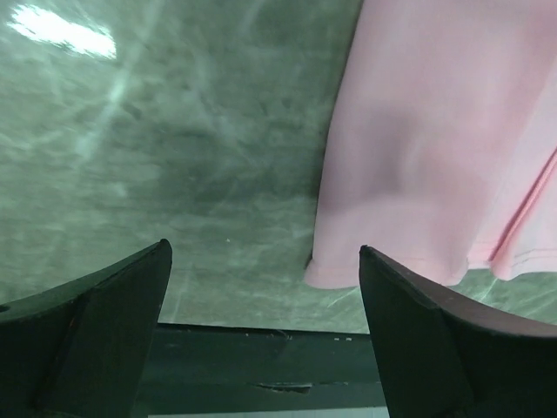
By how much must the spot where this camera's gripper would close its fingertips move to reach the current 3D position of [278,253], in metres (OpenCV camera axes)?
(0.006, 0.008, 0.054)

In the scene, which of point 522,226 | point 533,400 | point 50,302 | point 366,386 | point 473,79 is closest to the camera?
point 533,400

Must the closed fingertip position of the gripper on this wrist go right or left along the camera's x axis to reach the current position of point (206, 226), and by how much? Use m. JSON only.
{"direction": "left", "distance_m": 0.032}

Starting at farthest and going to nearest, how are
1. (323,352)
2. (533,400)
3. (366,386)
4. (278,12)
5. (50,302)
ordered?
(366,386)
(323,352)
(278,12)
(50,302)
(533,400)

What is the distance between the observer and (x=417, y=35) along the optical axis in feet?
0.453

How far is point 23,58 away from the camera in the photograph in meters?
0.122

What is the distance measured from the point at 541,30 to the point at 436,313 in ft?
0.469

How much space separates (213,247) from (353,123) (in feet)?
0.330

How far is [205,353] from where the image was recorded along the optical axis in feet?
0.829

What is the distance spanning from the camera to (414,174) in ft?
0.597

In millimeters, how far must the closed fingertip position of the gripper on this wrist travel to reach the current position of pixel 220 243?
49

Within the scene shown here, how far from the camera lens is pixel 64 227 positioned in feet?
0.556

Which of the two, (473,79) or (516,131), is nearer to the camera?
(473,79)

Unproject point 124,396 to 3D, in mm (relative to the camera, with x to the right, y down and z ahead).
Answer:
(-48, 59, 107)

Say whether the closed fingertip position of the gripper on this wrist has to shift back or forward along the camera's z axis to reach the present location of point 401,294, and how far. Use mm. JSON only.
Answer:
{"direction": "back", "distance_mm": 51}

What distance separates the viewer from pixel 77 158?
148 millimetres

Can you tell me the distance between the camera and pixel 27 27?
11.7cm

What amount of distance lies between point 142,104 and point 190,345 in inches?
6.92

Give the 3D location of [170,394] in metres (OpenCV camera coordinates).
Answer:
(-0.088, 0.151, 0.277)

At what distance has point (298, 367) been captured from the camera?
0.282m

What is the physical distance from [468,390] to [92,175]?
0.521ft

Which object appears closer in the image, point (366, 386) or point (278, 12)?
point (278, 12)

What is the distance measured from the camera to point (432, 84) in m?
0.152

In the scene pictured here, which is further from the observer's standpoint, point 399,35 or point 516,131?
point 516,131

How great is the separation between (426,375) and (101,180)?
0.149 meters

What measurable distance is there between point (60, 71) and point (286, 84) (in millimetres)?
87

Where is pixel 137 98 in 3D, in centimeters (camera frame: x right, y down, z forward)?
(-5.7, -4.5, 13.7)
